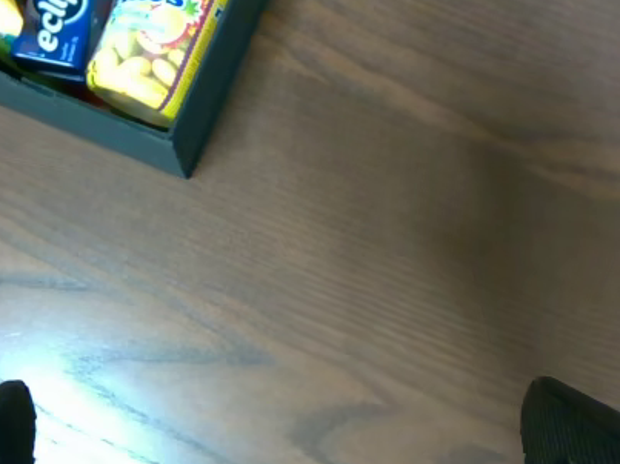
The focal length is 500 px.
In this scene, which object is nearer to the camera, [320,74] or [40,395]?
[40,395]

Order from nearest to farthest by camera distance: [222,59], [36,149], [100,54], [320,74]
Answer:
[100,54]
[222,59]
[36,149]
[320,74]

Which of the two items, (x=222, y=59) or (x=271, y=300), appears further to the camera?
(x=271, y=300)

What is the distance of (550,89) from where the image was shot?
35.6 centimetres

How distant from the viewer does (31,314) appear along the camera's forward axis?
11.18 inches

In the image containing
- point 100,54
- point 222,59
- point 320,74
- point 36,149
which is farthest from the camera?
point 320,74

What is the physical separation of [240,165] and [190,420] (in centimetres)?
15.9

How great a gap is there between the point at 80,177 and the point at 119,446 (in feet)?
0.54

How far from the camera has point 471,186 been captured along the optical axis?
337 mm

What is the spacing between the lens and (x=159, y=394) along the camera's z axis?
29.0 centimetres

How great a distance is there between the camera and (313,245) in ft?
1.04

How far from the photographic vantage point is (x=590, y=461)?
0.247ft

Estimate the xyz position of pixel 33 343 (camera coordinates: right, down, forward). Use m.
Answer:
(-0.164, 0.066, 0.282)

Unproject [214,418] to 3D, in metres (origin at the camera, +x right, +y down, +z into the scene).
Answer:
(-0.057, 0.111, 0.293)

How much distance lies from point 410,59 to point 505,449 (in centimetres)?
25.9

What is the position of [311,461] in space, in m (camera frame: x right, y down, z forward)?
(0.000, 0.138, 0.298)

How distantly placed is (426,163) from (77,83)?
21.9cm

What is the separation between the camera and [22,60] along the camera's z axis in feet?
0.83

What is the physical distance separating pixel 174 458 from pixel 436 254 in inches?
8.02

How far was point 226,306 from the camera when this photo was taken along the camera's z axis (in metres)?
0.30

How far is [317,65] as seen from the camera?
33.3 cm

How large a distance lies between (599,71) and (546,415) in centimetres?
35.0

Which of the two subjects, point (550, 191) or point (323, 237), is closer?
point (323, 237)
